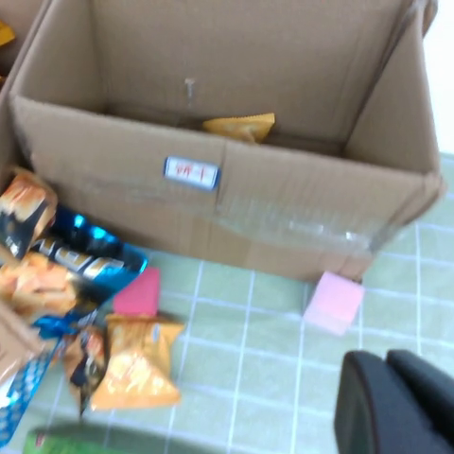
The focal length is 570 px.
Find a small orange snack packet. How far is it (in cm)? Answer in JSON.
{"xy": [240, 126], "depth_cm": 57.1}
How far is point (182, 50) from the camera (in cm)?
53.4
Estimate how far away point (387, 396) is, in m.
0.09
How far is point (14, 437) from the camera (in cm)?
46.5
